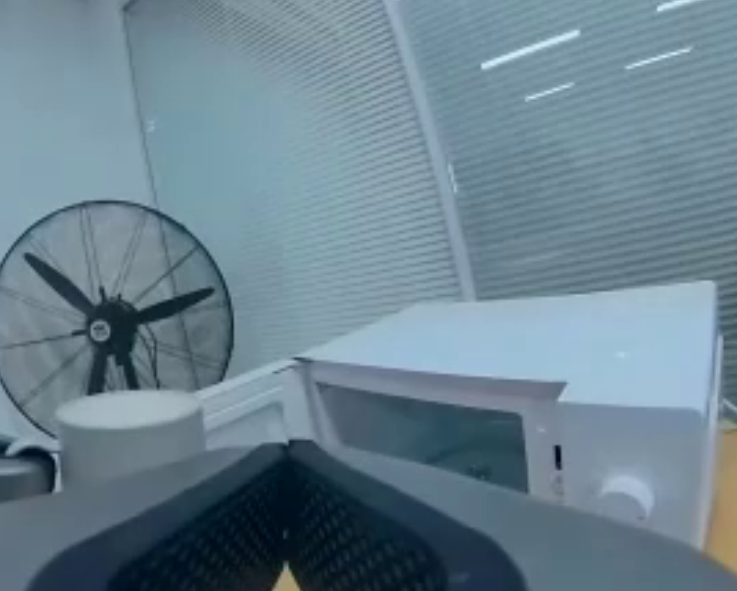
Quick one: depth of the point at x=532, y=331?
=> 44.7 centimetres.
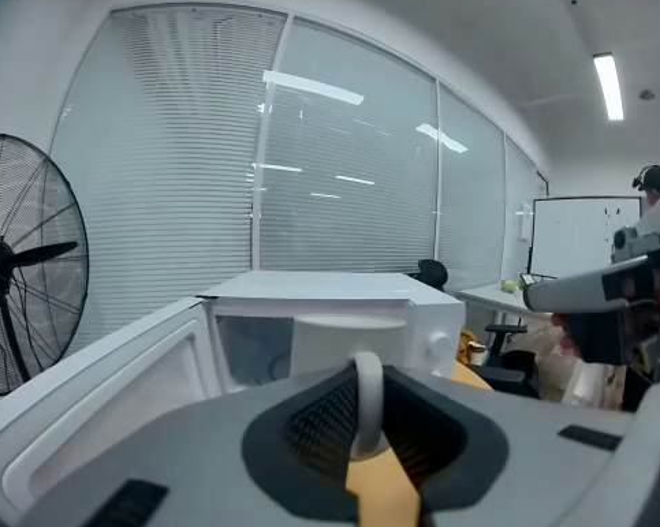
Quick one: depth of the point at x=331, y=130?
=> 92.7 centimetres.
